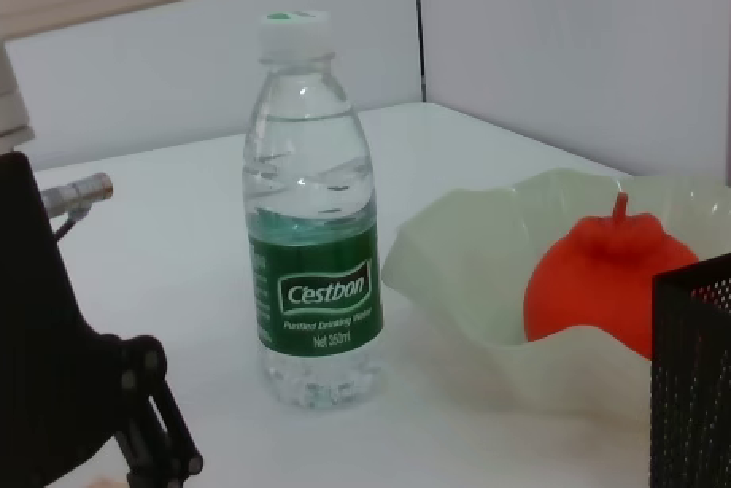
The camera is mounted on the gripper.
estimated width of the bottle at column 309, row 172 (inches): 2.3
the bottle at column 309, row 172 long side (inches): 7.0
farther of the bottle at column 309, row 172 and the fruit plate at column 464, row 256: fruit plate
